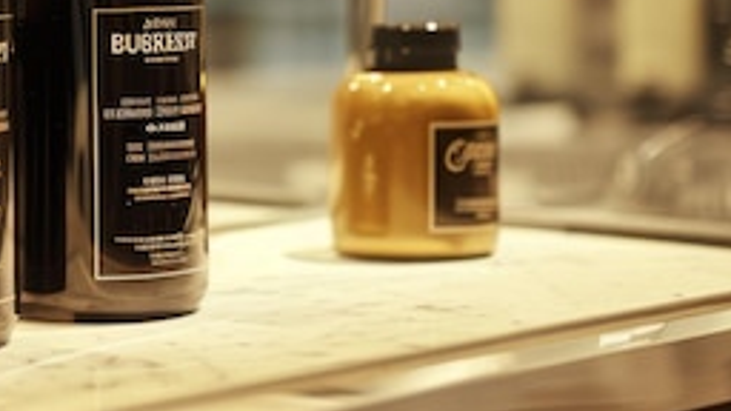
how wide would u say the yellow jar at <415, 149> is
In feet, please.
Approx. 0.2 feet.
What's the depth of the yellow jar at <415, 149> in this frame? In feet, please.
Approx. 4.7 feet.
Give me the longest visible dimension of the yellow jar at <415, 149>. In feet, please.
Approx. 0.3 feet.
